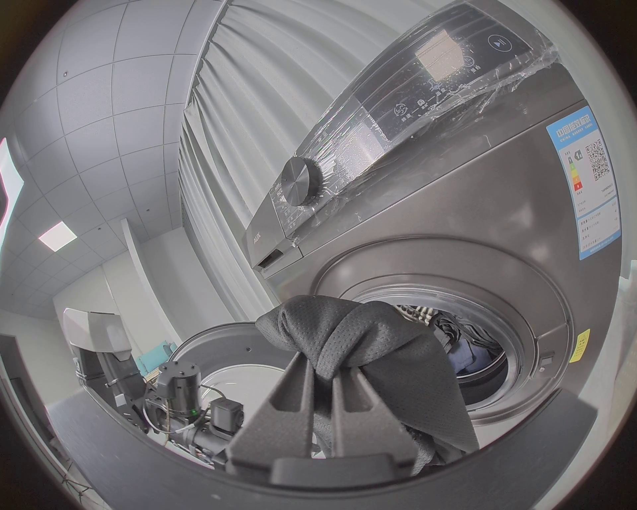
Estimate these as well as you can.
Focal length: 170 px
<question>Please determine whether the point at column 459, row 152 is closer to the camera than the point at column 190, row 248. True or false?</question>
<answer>True</answer>
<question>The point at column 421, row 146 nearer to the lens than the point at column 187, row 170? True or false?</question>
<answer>True</answer>
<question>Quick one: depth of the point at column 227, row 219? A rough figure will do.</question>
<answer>Roughly 1327 mm</answer>
